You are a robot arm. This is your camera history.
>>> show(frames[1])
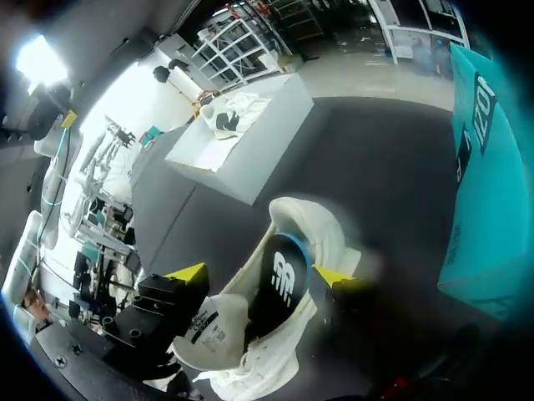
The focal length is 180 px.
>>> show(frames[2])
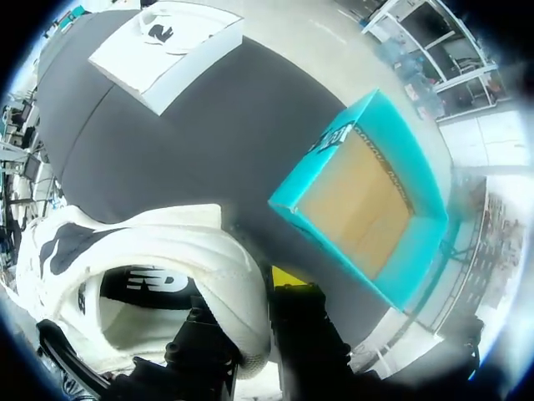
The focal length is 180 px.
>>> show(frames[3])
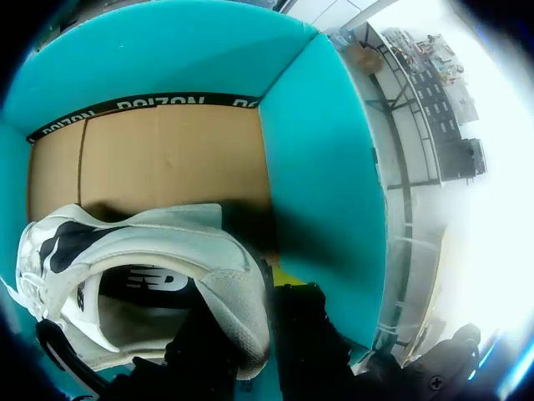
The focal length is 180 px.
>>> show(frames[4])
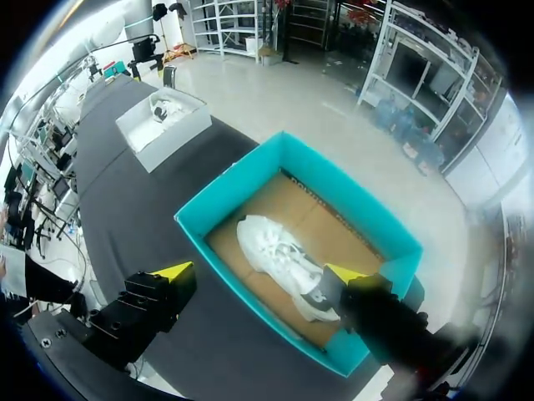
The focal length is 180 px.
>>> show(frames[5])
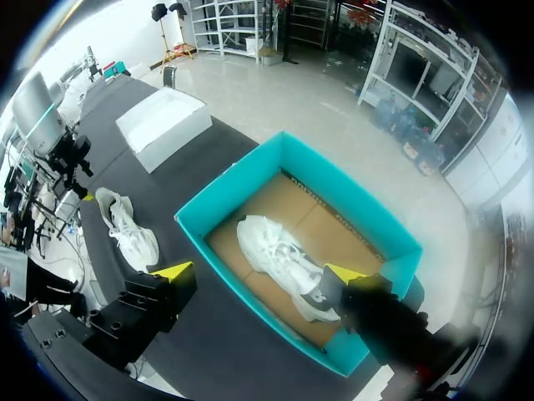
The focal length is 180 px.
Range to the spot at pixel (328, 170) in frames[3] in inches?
It's 4.9 in away.

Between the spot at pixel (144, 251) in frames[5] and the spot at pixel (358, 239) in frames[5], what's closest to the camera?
the spot at pixel (144, 251) in frames[5]

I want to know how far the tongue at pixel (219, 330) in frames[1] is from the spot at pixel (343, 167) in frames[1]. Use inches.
Roughly 10.4 in in a straight line.

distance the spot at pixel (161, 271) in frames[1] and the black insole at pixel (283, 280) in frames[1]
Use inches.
It comes to 16.4 in.

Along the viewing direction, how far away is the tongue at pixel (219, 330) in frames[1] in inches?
Approximately 4.4 in.

